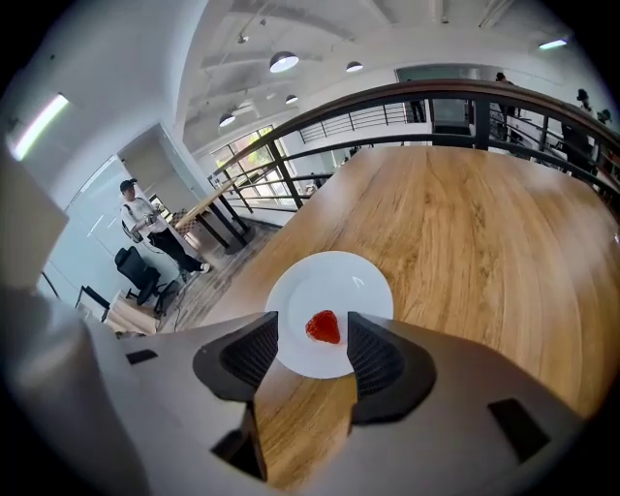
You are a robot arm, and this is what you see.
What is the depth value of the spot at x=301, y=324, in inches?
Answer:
7 in
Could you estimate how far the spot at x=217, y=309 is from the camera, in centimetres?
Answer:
24 cm
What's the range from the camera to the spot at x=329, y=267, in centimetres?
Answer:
19 cm
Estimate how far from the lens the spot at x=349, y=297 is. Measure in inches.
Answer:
7 in
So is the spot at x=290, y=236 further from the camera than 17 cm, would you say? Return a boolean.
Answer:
True
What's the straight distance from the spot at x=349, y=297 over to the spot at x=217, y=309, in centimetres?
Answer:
24 cm
